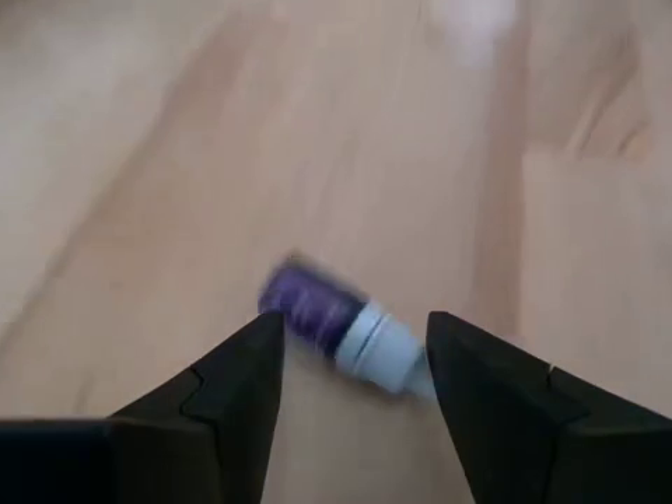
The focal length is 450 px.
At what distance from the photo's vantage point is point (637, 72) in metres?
0.212

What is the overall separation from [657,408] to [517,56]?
0.161m

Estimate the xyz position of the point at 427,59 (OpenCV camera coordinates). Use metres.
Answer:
(0.042, -0.089, 0.212)

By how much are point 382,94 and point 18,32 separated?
18.1 cm

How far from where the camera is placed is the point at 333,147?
177mm

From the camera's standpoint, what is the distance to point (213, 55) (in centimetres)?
20.8

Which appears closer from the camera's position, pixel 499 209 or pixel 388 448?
pixel 388 448

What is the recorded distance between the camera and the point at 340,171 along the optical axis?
0.556 ft

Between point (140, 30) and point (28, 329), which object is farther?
point (140, 30)

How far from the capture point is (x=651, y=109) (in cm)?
19.6

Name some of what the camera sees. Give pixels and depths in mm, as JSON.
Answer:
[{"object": "small purple bottle", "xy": [342, 322], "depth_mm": 116}]

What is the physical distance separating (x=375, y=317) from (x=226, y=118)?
11.3cm

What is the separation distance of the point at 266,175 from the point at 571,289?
110mm

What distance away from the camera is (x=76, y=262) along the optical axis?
0.469ft

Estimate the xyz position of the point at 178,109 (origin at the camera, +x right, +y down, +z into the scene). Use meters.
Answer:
(-0.066, -0.059, 0.186)

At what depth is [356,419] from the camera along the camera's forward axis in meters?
0.120

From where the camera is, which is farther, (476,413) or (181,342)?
(181,342)

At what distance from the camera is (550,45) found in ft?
0.725
